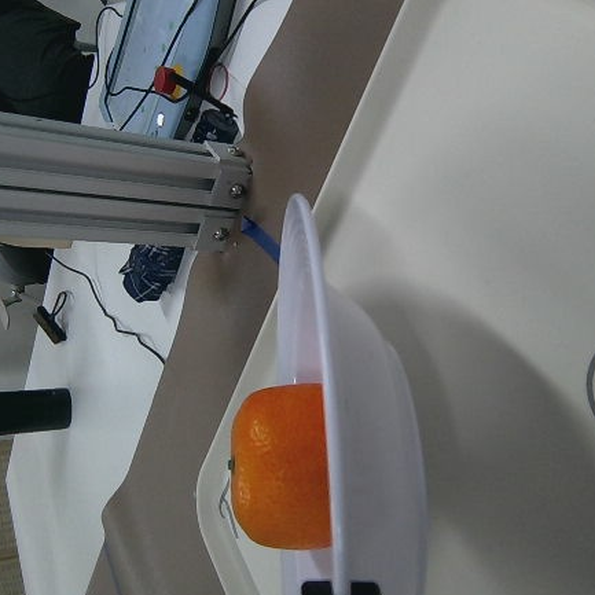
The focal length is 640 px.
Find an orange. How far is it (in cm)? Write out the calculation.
Location: (278, 463)
Edges: (274, 388), (282, 547)
Span in the image = √((282 - 274)² + (547 - 388)²) = 159 px
Physical span ≈ 5.2 cm
Distance = focal length × physical span / span in the image = 640 × 5.2 / 159 = 20.9 cm
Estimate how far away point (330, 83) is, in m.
0.340
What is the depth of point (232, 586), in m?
0.395
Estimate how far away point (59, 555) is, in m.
1.114
